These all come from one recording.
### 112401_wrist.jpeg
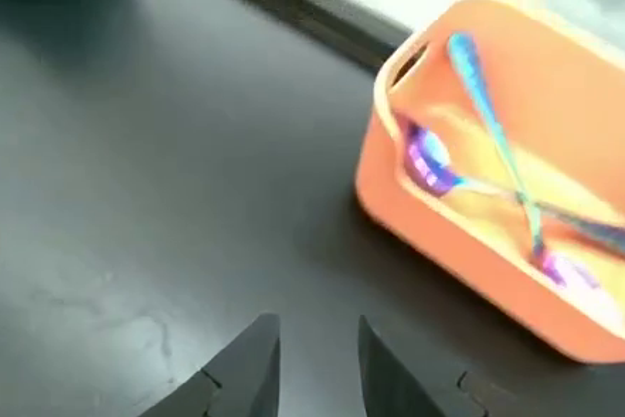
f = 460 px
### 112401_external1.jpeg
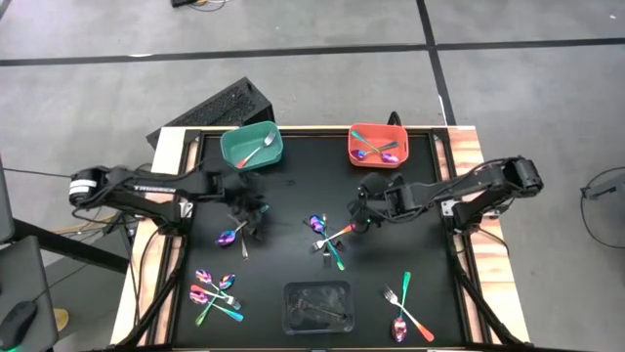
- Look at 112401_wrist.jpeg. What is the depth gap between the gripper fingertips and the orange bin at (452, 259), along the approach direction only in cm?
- 13.7 centimeters
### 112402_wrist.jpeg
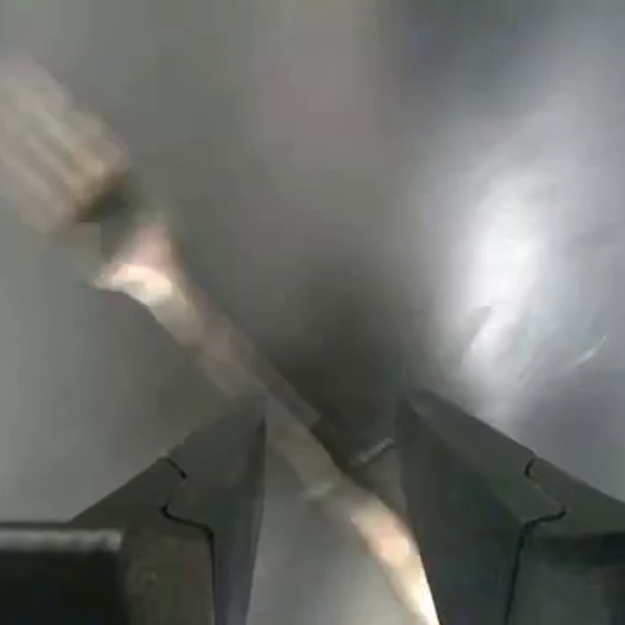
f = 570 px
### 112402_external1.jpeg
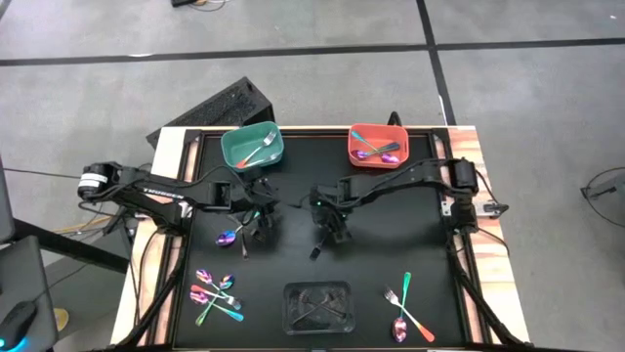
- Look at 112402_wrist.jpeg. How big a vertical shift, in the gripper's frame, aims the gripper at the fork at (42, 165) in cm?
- up 4.1 centimeters
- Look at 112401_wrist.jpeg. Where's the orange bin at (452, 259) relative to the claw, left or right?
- right
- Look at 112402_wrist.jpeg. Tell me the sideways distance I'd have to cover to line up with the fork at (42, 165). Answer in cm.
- left 7.1 centimeters
